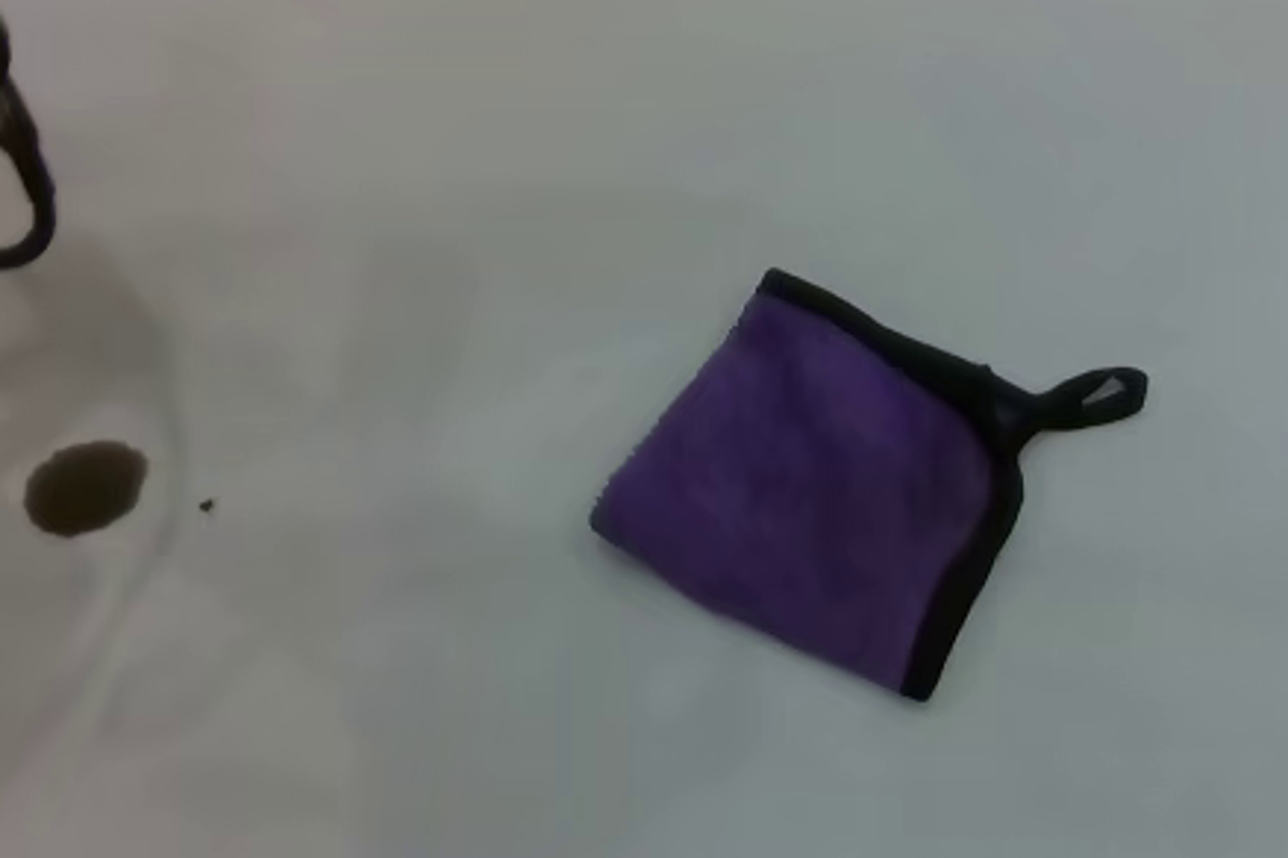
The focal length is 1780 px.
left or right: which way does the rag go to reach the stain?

left

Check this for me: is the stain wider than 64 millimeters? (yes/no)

No

